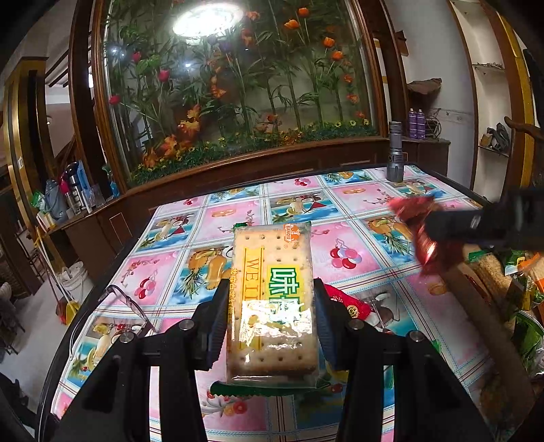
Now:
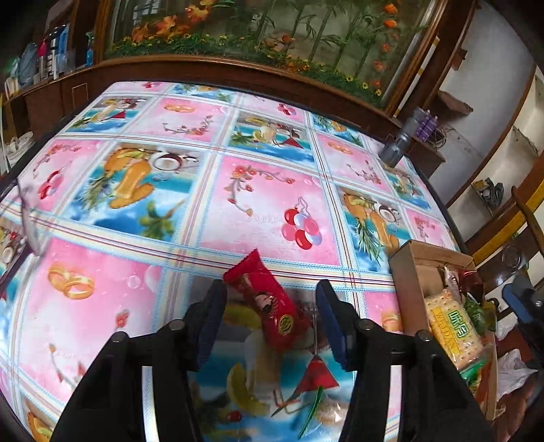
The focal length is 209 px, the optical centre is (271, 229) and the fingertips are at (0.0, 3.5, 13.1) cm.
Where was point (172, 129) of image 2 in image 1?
[227, 229]
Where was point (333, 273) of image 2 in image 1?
[378, 274]
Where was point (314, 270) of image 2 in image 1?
[363, 278]
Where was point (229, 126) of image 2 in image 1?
[267, 213]
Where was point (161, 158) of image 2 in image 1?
[230, 250]
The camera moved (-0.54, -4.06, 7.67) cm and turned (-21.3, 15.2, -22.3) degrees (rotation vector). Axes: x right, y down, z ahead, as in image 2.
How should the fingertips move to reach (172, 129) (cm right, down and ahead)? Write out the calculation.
Same point in image 1: (227, 229)
Lens distortion: too large to triangulate
Depth by eye: about 24.2 cm
Right of the camera: about -13.7 cm
Down from the camera: about -13.7 cm
Offset = (right, down, depth) - fingertips = (-13.7, -13.7, 24.2) - (0.0, 3.5, 13.1) = (-13.7, -17.2, 11.1) cm
Between the fingers? no
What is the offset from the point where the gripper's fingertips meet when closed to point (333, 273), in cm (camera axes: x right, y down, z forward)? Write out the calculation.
Same point in image 1: (378, 274)
Lens distortion: too large to triangulate
Depth by eye: about 17.7 cm
Right of the camera: about 5.5 cm
Down from the camera: about 4.0 cm
Offset = (right, down, depth) - fingertips = (5.5, 4.0, 17.7) - (0.0, 3.5, 13.1) = (5.5, 0.5, 4.6) cm
Between the fingers? no
